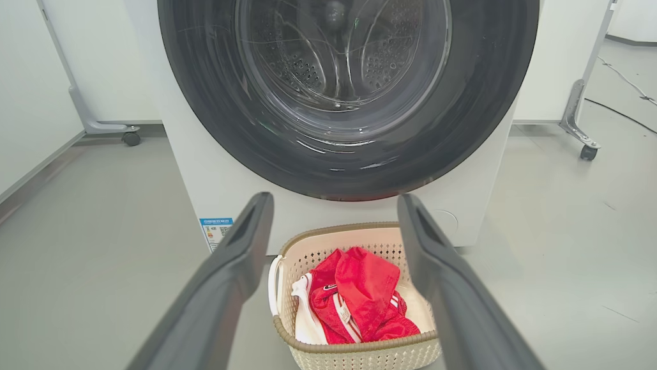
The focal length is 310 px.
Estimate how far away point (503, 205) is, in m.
0.85
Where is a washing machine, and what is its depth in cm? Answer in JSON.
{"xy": [337, 37], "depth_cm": 47.5}
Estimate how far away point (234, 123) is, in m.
0.47
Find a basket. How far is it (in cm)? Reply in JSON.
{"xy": [351, 362], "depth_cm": 40.3}
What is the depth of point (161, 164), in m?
1.03
